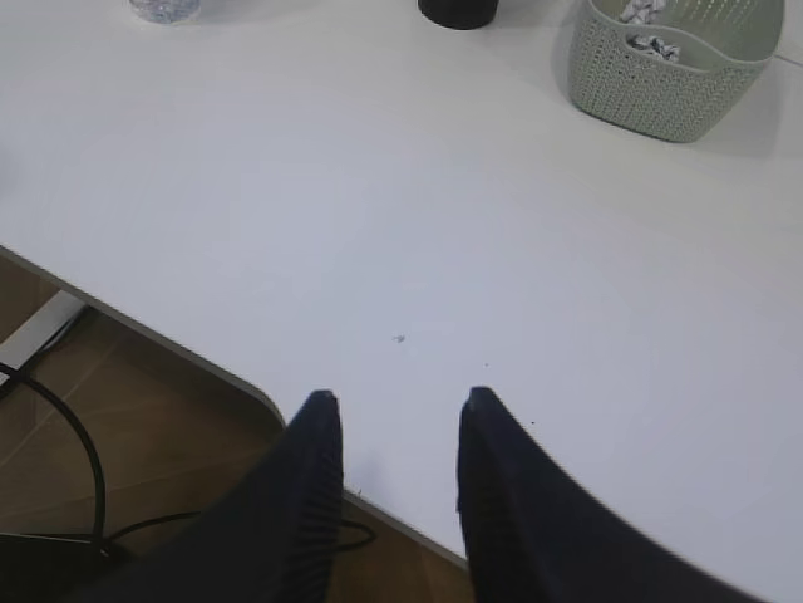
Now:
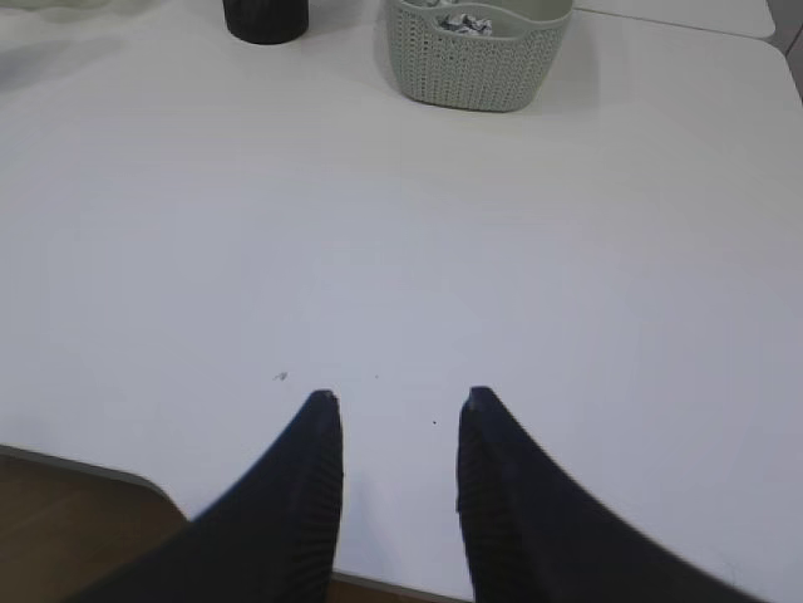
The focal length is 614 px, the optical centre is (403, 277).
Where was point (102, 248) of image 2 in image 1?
[267, 183]
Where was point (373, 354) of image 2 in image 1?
[486, 343]
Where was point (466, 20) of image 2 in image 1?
[654, 43]
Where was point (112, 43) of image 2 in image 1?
[312, 0]
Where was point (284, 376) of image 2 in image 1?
[401, 338]
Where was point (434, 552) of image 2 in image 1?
hidden
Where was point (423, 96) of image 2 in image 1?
[592, 108]
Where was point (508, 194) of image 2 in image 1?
[656, 224]
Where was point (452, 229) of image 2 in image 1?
[590, 244]
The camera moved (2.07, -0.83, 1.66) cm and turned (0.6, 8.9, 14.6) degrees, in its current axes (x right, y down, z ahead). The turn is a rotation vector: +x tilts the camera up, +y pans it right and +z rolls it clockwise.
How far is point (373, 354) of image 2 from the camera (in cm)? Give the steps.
In image 1: (486, 343)
Lens distortion: small
Corrected for the turn = (486, 343) rotated by (-0.6, -8.9, -14.6) degrees = (406, 338)
Disparity in x = 406 - 373 = 33 px
Pixels from centre = 406 - 403 = 3 px
Depth = (focal length * move right - pixels from centre * move ahead) / disparity = (614 * 2.07 - 3 * 1.66) / 33 = (1270.98 - 4.98) / 33 = 1266 / 33 = 38.4 cm
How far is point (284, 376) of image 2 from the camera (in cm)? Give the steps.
In image 1: (401, 338)
Lens distortion: small
Corrected for the turn = (401, 338) rotated by (-0.6, -8.9, -14.6) degrees = (322, 356)
Disparity in x = 322 - 284 = 38 px
Pixels from centre = 322 - 403 = -81 px
Depth = (focal length * move right - pixels from centre * move ahead) / disparity = (614 * 2.07 - (-81) * 1.66) / 38 = (1270.98 - (-134.46)) / 38 = 1405.44 / 38 = 37.0 cm
